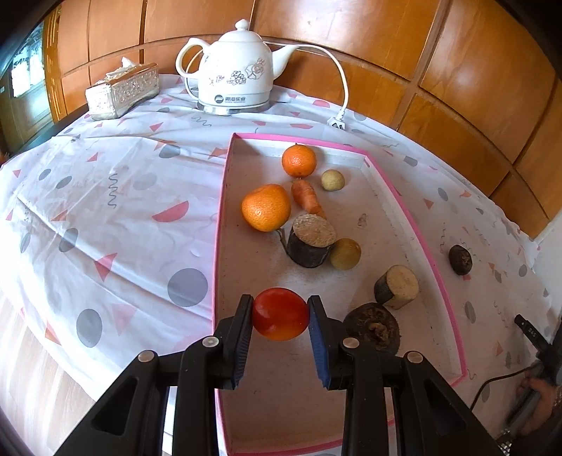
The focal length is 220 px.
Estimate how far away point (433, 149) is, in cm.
39.9
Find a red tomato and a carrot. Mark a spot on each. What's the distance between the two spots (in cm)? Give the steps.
Red tomato: at (280, 318), depth ≈ 10.0 cm
Carrot: at (306, 196), depth ≈ 20.0 cm
Offset across the image ≈ 8.5 cm
Depth offset = 20.0 - 10.0 = 10.0 cm
Straight-line distance = sqrt(offset across the image^2 + depth offset^2) = sqrt(8.5^2 + 10.0^2) = 13.1 cm
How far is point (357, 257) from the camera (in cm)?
16.5
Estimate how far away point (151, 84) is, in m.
0.35
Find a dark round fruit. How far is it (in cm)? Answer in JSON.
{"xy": [372, 330], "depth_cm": 12.3}
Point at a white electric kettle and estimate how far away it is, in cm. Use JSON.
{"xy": [234, 79], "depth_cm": 28.6}
